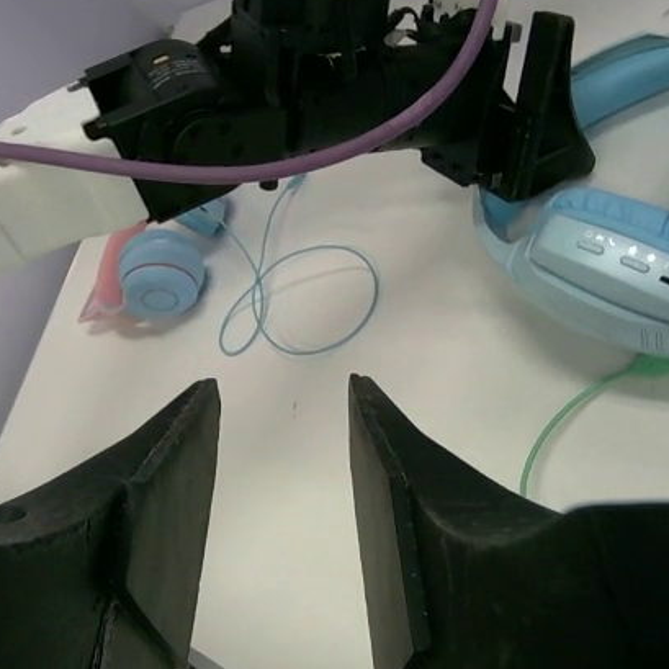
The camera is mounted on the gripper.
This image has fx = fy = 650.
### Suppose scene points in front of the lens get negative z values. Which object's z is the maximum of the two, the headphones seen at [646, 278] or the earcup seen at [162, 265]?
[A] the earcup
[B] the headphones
[B]

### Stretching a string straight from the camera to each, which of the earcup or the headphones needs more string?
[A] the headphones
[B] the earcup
[B]

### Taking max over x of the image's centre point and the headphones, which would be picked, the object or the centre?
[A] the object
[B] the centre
[A]

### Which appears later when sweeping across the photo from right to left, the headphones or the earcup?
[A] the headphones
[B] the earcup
[B]

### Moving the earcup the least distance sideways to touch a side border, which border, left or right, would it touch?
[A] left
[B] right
[A]

